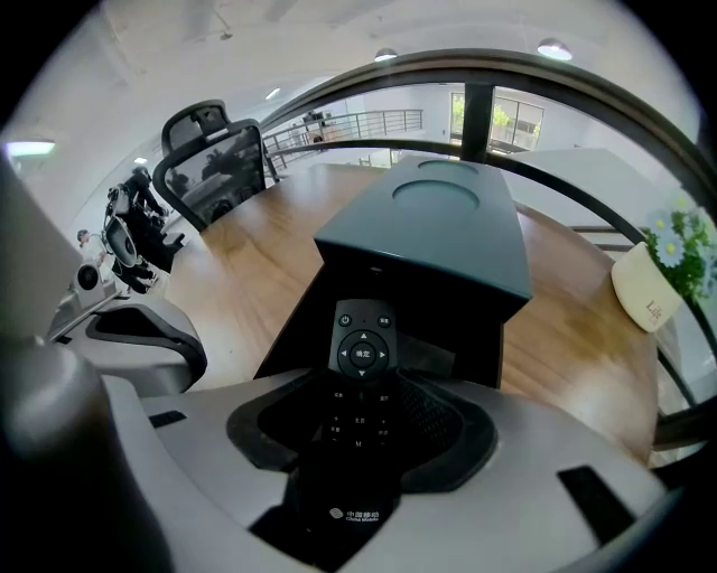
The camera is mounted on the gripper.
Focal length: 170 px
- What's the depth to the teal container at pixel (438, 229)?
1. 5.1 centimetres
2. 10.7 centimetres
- 2
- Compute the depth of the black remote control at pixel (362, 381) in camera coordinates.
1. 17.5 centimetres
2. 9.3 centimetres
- 2
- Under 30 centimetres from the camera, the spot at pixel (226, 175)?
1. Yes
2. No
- 2
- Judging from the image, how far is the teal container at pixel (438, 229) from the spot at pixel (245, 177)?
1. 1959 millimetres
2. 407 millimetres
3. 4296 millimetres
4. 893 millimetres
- 4
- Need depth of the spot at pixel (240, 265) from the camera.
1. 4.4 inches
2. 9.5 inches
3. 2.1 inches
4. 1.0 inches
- 2
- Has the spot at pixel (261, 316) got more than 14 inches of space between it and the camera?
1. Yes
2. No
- 2
